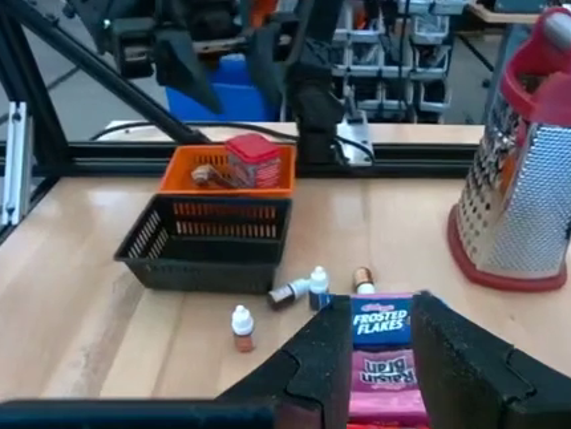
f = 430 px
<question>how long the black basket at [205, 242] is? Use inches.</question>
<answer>6 in</answer>
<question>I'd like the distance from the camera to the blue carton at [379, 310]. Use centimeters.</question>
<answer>26 cm</answer>
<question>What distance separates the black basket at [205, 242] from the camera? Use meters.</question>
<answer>0.50 m</answer>
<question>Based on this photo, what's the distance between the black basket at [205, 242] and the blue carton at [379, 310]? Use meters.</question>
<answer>0.30 m</answer>
